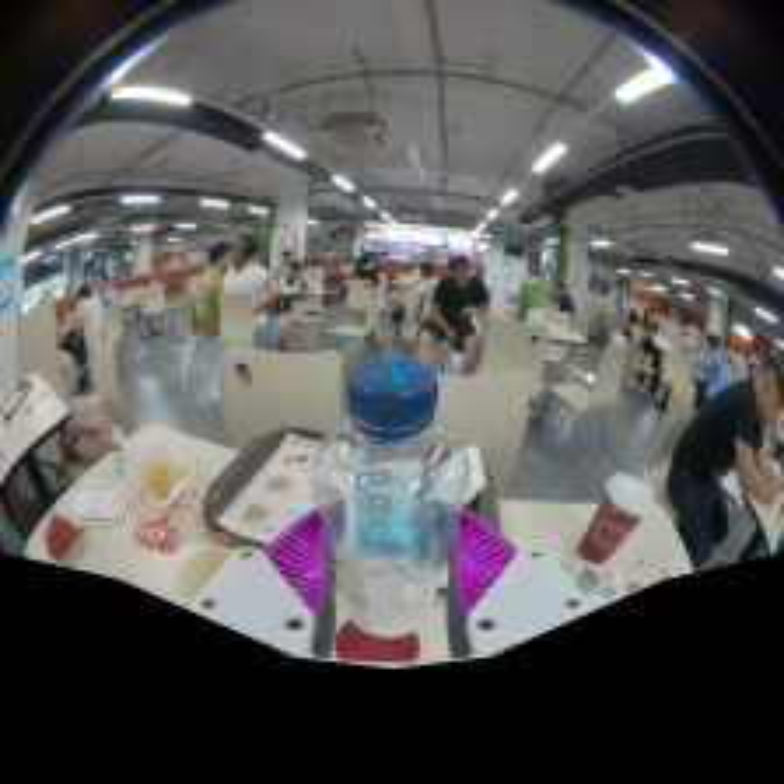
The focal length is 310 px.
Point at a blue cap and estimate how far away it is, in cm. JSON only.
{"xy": [386, 397], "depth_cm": 7.9}
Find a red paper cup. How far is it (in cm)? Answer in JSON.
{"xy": [628, 502], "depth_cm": 28.8}
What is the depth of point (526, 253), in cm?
678.4
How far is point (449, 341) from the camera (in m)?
2.529
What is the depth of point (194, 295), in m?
2.118
